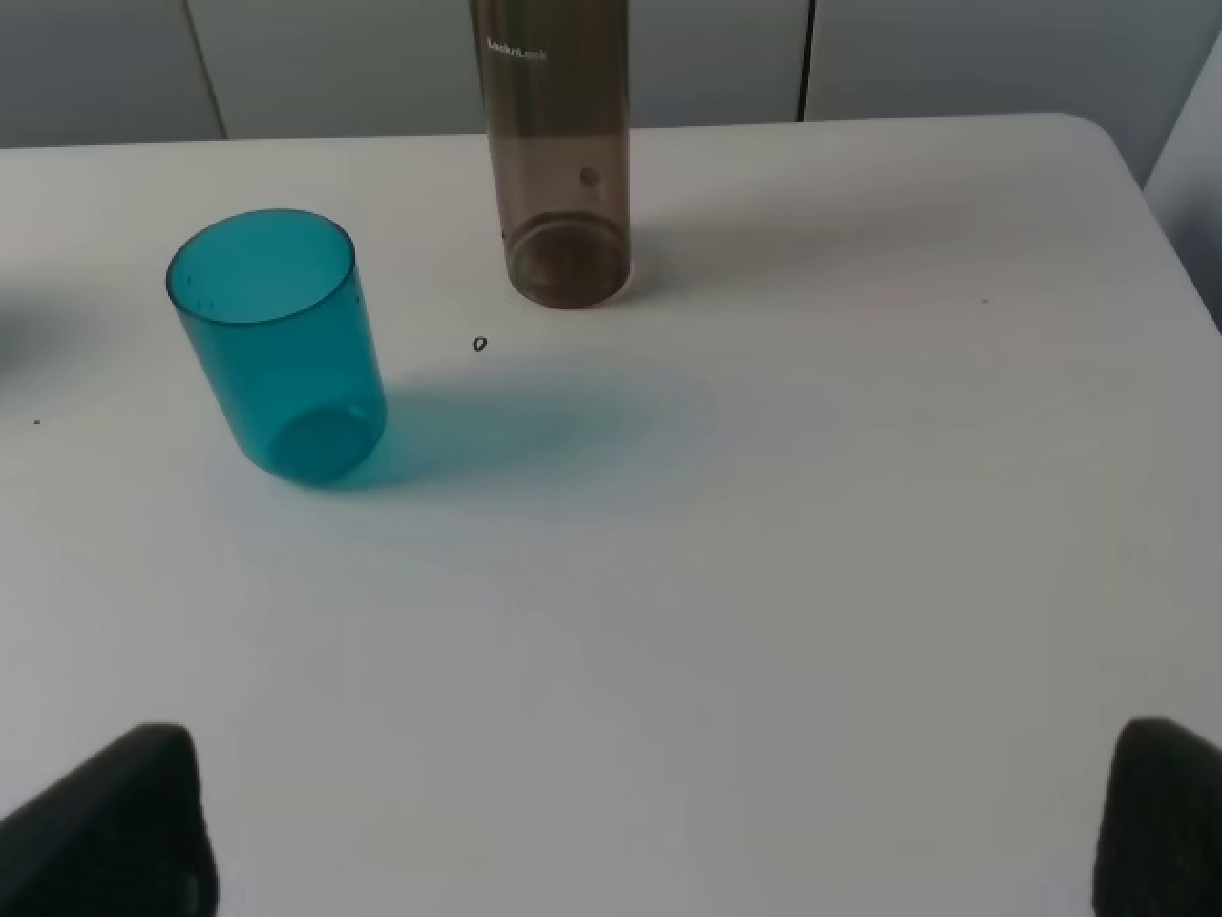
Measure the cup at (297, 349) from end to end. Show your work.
True size ≈ 11.2 cm
Endpoints: (236, 216), (352, 467)
Size in pixels = √((352 − 236)² + (467 − 216)²) = 277 px
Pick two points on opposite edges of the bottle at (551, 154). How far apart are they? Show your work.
True size ≈ 6.1 cm
Endpoints: (492, 155), (627, 153)
Size in pixels = √((627 − 492)² + (155 − 153)²) = 135 px
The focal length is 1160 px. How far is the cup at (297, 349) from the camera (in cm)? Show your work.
Distance = focal length × true size ÷ size in pixels = 1160 × 11.2 ÷ 277 = 46.9 cm
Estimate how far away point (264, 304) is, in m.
0.499
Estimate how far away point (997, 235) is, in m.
0.609
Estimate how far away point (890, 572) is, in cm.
46.5
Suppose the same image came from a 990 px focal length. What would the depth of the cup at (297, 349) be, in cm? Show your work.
Distance = focal length × true size ÷ size in pixels = 990 × 11.2 ÷ 277 = 40.0 cm
